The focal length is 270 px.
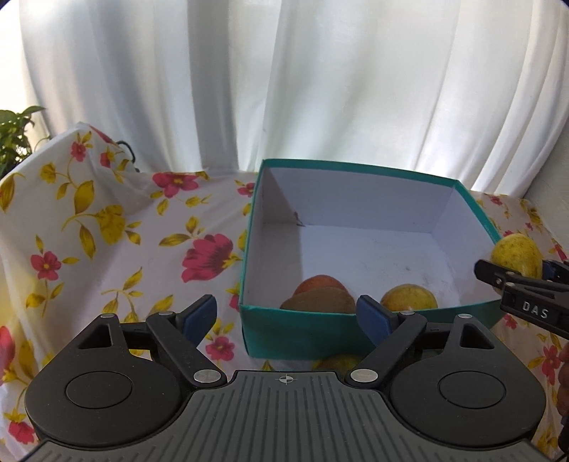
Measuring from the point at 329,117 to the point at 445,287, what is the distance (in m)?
0.325

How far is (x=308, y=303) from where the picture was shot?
8.26 inches

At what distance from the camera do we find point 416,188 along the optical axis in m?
0.339

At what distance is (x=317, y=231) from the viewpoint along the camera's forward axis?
384 mm

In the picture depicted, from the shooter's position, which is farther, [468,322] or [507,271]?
[507,271]

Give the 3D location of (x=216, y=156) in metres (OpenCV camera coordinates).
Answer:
(-0.124, -0.142, 0.457)

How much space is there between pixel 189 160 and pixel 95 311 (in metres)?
0.338

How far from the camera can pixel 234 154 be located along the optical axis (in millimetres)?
459

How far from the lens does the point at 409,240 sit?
0.385 m

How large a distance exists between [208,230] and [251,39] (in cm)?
29.2

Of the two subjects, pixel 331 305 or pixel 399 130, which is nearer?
pixel 331 305

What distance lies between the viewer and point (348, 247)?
0.367 m

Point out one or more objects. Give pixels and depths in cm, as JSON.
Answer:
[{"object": "box", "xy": [302, 334], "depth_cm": 19.8}]

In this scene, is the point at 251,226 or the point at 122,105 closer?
the point at 251,226

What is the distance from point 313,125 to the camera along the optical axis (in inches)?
16.67

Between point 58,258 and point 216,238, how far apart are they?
8.94 inches

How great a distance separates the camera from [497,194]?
1.714ft

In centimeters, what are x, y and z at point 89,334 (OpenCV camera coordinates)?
(-7.1, 3.6, 7.2)
